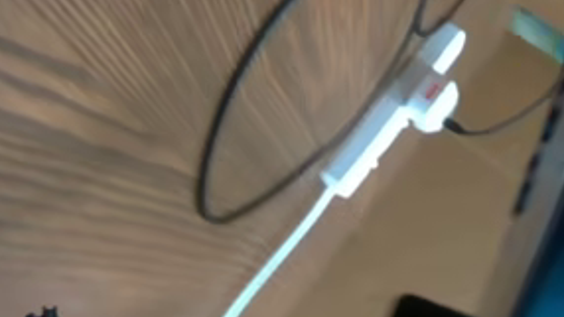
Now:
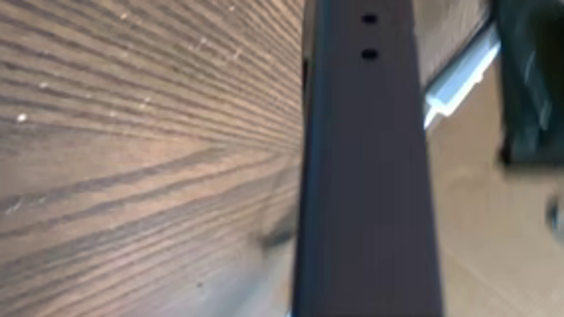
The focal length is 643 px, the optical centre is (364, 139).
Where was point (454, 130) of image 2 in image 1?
[361, 244]
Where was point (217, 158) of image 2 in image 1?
[90, 88]
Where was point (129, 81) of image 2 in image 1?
out of view
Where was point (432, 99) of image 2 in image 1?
[328, 178]
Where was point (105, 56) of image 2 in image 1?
out of view
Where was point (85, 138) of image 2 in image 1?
out of view
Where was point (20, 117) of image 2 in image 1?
out of view
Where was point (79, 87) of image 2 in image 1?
out of view
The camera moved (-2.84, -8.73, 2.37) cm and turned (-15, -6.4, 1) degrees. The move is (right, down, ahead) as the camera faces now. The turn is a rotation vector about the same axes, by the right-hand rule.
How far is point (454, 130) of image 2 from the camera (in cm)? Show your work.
Match in image 1: (361, 244)
Lens distortion: small
With the camera's turn undone = (361, 244) rotated by (15, 6.4, -1) degrees = (434, 74)
Parallax in y = 74 - 130 = -56 px
Pixels from centre = 74 - 139 = -65 px
Depth = (focal length * move down - pixels from centre * move ahead) / parallax = (643 * (-8.73) - (-65) * 2.37) / (-56) = (-5613.39 - (-154.05)) / (-56) = -5459.34 / (-56) = 97.5 cm
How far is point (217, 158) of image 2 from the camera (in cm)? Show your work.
Match in image 1: (90, 88)
Lens distortion: small
With the camera's turn undone = (90, 88) rotated by (15, 6.4, -1) degrees = (157, -79)
Parallax in y = -79 - 158 = -237 px
Pixels from centre = -79 - 139 = -218 px
Depth = (focal length * move down - pixels from centre * move ahead) / parallax = (643 * (-8.73) - (-218) * 2.37) / (-237) = (-5613.39 - (-516.66)) / (-237) = -5096.73 / (-237) = 21.5 cm
